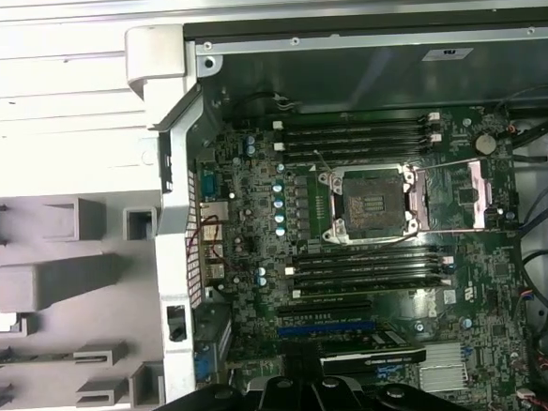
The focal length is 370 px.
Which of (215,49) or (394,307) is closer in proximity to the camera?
(215,49)

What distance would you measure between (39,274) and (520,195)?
0.428 m

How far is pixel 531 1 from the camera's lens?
0.392 meters

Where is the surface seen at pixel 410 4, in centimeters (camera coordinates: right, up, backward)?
(14.5, 21.3, -39.4)

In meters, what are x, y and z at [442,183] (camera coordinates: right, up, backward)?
(0.165, 0.022, -0.361)

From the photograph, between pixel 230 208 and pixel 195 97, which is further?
pixel 230 208

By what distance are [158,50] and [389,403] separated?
0.206 meters

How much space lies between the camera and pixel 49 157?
378 millimetres

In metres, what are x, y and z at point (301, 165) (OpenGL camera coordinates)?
(0.027, 0.038, -0.361)

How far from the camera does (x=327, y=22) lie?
0.703ft

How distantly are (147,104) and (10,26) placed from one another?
0.952ft

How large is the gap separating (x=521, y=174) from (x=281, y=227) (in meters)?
0.255

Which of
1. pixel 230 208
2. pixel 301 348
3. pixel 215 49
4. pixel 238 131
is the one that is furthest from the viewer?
pixel 238 131

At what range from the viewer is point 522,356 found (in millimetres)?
350

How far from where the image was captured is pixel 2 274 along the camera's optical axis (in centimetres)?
22.7

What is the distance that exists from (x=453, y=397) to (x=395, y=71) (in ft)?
1.004

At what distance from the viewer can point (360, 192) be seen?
0.357 m

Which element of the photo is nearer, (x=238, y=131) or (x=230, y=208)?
(x=230, y=208)

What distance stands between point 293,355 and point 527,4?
452 mm

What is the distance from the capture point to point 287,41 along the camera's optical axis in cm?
21.4

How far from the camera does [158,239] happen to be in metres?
0.205

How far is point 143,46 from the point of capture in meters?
0.213

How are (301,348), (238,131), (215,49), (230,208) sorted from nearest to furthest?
(301,348)
(215,49)
(230,208)
(238,131)
